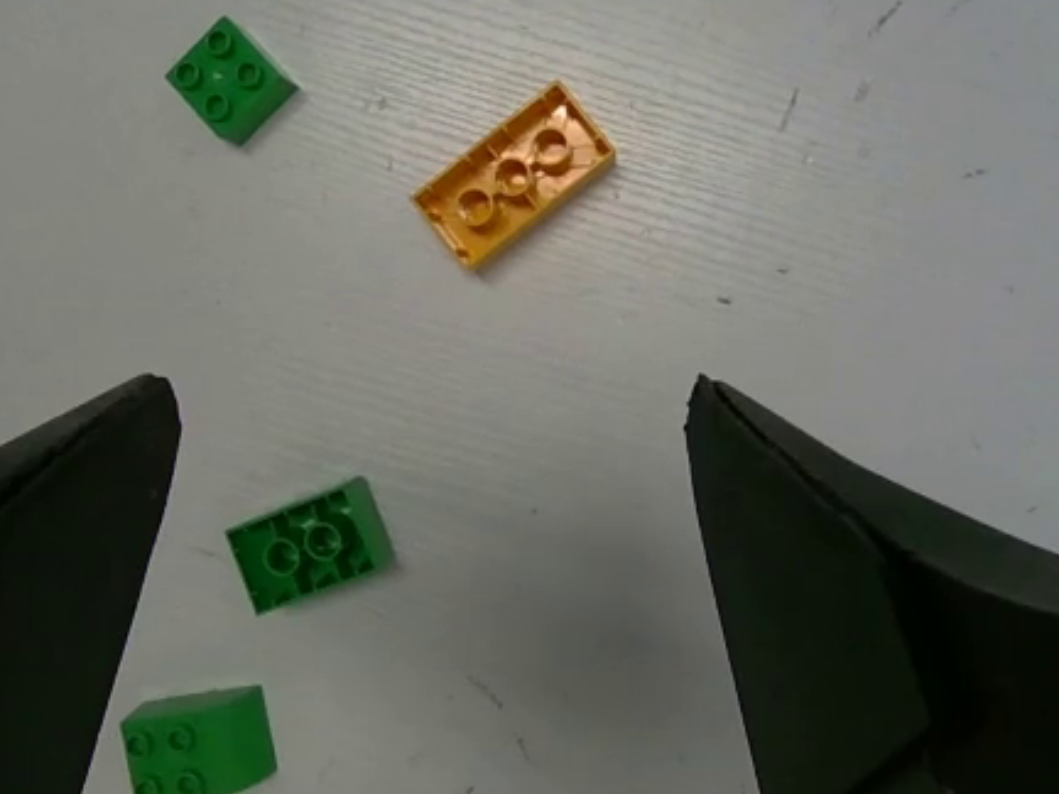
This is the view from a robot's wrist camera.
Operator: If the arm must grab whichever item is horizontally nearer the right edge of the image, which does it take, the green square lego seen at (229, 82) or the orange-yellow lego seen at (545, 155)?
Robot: the orange-yellow lego
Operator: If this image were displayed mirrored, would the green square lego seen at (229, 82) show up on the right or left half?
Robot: right
